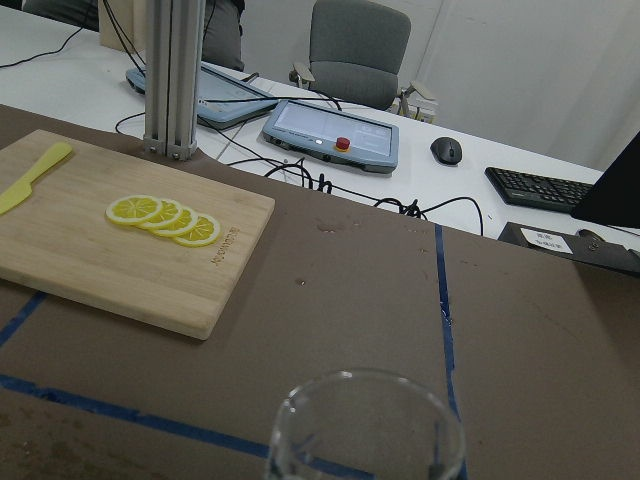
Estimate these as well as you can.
Input: More than 83 centimeters between the camera and the spot at pixel (158, 150)? (yes/no)
Output: no
Input: How far off is the spot at pixel (387, 48) from whoever took this picture, in cm?
Output: Estimated at 199.7 centimeters.
Input: For my depth test, please say which of the spot at pixel (457, 86) and the spot at pixel (394, 263) is the farther object.
Output: It's the spot at pixel (457, 86).
Input: What is the depth value of the spot at pixel (547, 255), in cm?
Output: I'd say 68.3 centimeters.
